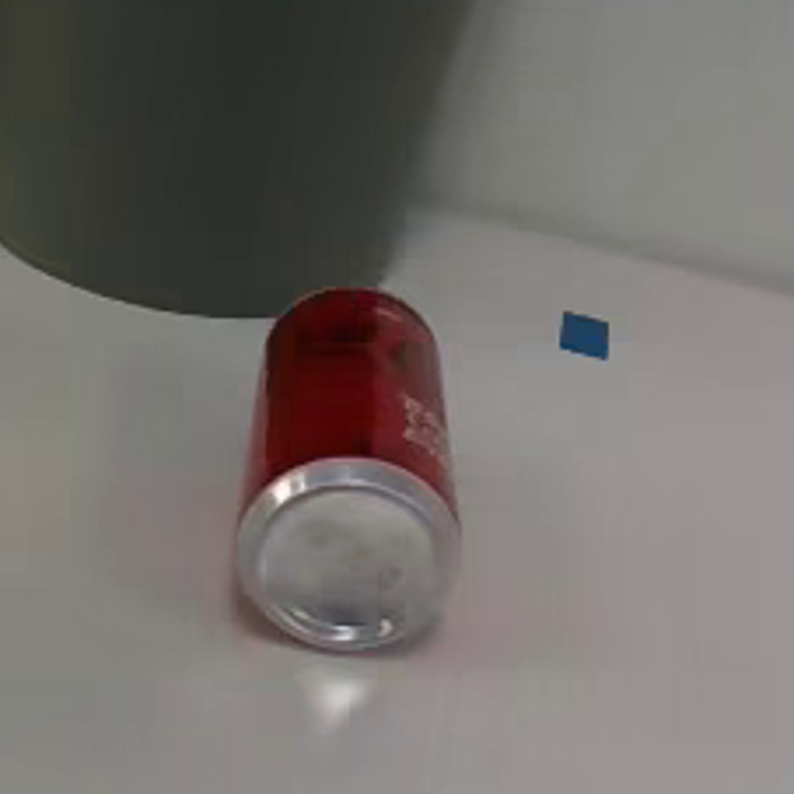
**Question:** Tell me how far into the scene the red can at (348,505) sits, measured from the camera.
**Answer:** 309 mm

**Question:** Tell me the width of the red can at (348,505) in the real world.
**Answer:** 47 mm

